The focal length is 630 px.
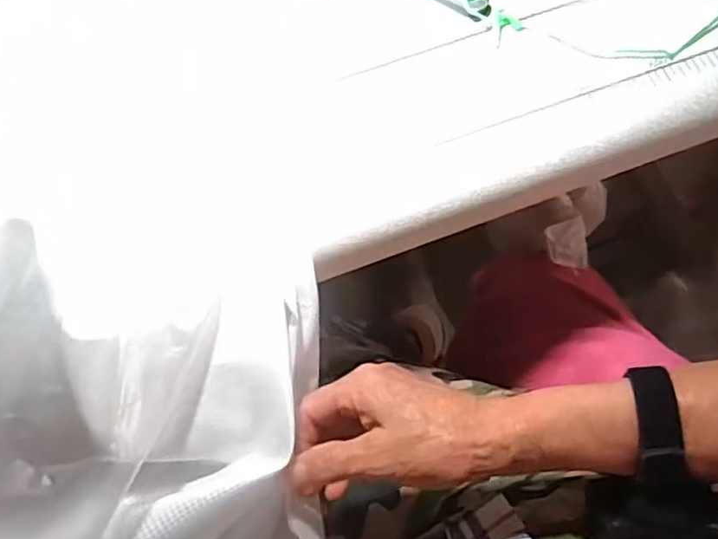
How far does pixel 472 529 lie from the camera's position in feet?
1.235

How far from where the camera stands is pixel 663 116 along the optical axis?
34.8 cm

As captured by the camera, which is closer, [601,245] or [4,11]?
[4,11]

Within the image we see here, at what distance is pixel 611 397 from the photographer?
1.007ft

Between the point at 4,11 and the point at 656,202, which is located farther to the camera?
the point at 656,202

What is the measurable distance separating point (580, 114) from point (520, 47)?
0.059 m

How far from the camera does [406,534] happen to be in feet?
1.468

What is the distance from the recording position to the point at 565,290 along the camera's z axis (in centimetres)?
55.0

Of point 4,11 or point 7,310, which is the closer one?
point 7,310

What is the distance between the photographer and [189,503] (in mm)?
331

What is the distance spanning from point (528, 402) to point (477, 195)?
0.392 ft

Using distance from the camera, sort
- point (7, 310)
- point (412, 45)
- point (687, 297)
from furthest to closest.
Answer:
point (687, 297) > point (412, 45) > point (7, 310)

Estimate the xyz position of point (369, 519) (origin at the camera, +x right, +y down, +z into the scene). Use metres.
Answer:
(0.011, 0.180, 0.465)

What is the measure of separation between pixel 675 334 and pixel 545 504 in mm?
575

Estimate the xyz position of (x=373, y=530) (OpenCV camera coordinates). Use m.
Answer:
(0.014, 0.185, 0.459)

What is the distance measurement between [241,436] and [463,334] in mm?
370

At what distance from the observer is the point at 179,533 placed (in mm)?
331

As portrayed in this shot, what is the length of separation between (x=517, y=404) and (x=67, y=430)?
211mm

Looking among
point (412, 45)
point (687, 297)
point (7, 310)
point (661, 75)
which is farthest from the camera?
point (687, 297)

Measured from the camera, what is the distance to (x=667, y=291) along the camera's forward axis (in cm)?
84.1

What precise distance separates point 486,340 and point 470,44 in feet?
1.146

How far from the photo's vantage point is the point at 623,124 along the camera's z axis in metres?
0.349

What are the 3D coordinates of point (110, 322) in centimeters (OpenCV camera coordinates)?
(-11.1, 2.4, 31.1)
